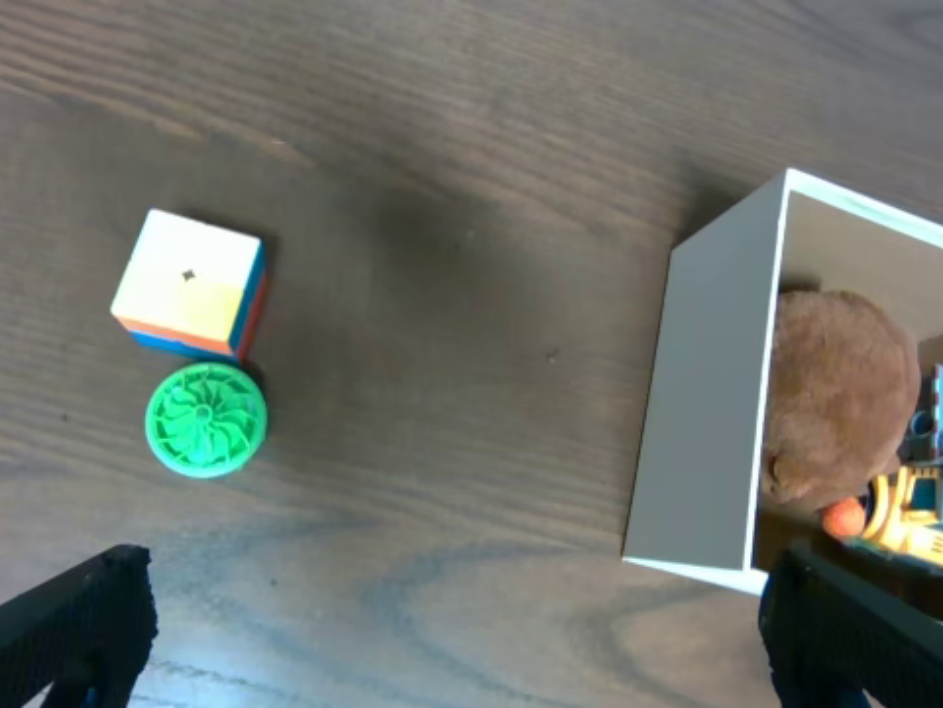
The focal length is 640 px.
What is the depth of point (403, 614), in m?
0.31
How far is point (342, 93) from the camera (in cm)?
36.7
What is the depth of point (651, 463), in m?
0.34
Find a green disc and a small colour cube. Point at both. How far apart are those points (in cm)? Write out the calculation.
Green disc: pixel (205, 421), depth ≈ 28.2 cm
Small colour cube: pixel (189, 297), depth ≈ 27.1 cm
Difference across the image ≈ 5.4 cm
Depth difference = 28.2 − 27.1 = 1.1 cm
Straight-line distance = √(difference across the image² + depth difference²) = √(5.4² + 1.1²) = 5.5 cm
